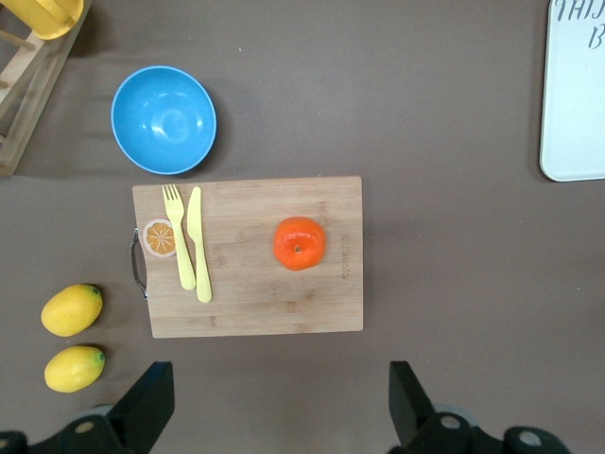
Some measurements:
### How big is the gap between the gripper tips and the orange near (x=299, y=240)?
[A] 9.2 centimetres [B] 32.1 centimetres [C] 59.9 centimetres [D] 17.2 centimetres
[B]

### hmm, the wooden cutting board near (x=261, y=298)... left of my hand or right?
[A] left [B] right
[A]

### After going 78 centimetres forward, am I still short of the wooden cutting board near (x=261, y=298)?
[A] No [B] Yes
[A]

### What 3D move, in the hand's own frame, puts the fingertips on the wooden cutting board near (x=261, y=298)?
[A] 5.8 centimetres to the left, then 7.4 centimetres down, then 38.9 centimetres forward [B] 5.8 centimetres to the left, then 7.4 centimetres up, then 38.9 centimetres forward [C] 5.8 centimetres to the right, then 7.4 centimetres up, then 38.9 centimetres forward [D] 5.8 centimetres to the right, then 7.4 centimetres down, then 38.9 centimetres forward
[A]

